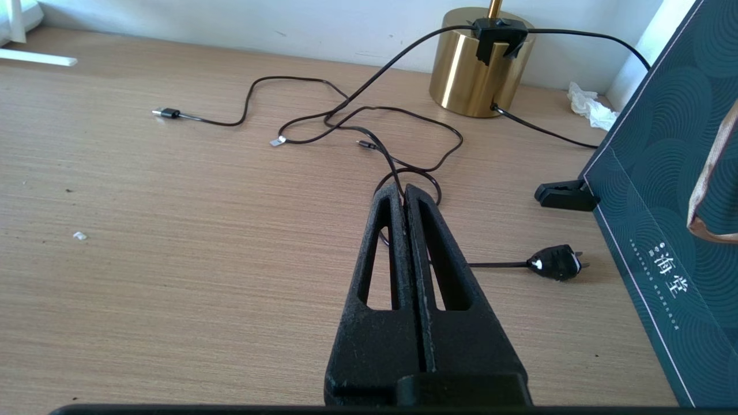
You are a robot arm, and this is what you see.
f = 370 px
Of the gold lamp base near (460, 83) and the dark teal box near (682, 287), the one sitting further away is the gold lamp base.
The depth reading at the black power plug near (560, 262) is three hundred twenty-four millimetres.
